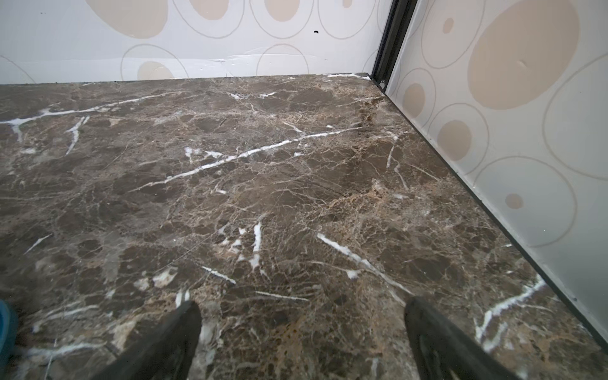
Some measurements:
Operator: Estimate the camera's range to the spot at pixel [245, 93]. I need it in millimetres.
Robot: 333
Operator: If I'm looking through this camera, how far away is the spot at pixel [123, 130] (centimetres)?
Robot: 26.0
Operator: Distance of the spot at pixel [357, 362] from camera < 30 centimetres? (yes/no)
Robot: Yes
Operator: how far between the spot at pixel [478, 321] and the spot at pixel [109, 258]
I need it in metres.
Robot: 0.283
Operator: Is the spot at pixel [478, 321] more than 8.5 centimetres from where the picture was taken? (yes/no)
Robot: Yes
